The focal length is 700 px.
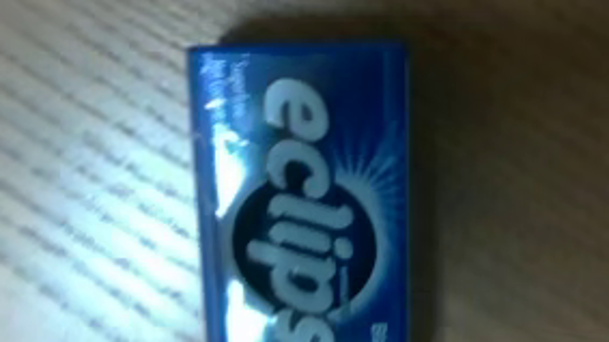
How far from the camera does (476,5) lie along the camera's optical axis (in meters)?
0.133

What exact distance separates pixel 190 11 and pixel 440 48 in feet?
0.164

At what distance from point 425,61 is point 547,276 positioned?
51mm

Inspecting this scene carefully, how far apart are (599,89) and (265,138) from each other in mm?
66

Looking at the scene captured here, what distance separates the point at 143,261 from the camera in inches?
6.06

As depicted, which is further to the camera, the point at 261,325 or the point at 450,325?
the point at 450,325

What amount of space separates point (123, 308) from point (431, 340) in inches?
2.67

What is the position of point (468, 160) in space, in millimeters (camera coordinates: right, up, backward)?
(33, 2, -140)

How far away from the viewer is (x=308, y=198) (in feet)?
0.398

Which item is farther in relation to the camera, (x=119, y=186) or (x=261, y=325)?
(x=119, y=186)

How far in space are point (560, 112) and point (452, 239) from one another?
3.4cm

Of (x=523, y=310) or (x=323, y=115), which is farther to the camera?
(x=523, y=310)

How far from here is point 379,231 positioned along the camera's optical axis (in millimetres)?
121

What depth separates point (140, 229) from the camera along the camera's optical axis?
152mm

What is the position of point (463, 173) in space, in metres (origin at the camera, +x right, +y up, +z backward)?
(0.032, 0.000, -0.141)

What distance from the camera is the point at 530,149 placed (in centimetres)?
13.8

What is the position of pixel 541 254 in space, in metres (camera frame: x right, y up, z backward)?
(0.049, -0.017, -0.142)

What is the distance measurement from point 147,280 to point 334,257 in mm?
51

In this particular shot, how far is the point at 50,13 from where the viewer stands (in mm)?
144

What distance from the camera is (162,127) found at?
14.7cm

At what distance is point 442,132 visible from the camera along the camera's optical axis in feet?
0.457
